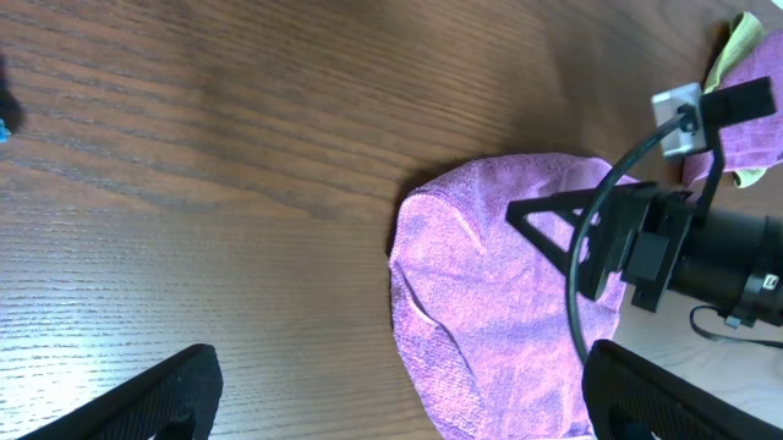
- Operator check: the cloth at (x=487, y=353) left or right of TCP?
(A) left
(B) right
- (B)
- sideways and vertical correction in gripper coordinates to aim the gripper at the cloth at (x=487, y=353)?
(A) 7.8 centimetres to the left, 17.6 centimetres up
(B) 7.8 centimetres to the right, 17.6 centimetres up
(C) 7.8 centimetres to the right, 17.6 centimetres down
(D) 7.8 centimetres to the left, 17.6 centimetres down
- (C)
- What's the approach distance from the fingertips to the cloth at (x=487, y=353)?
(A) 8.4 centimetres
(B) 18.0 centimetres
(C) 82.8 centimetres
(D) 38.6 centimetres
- (B)
